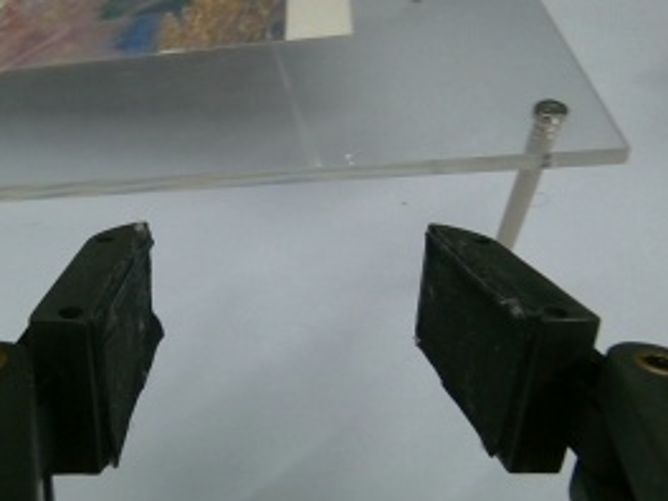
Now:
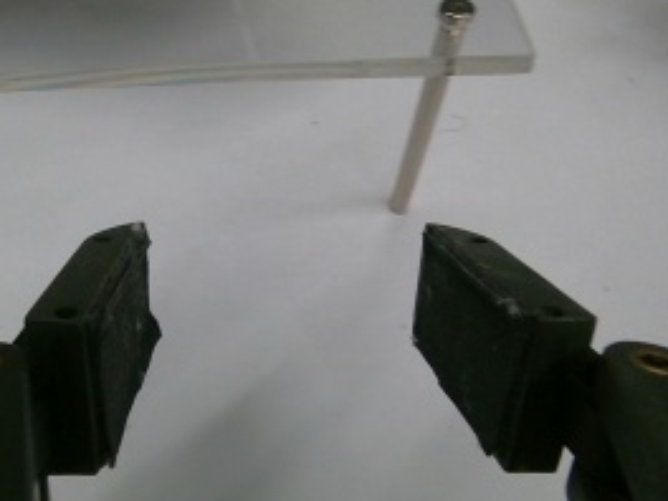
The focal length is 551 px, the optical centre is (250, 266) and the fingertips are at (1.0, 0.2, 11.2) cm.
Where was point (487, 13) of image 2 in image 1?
[577, 113]
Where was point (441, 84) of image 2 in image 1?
[535, 175]
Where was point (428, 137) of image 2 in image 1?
[523, 216]
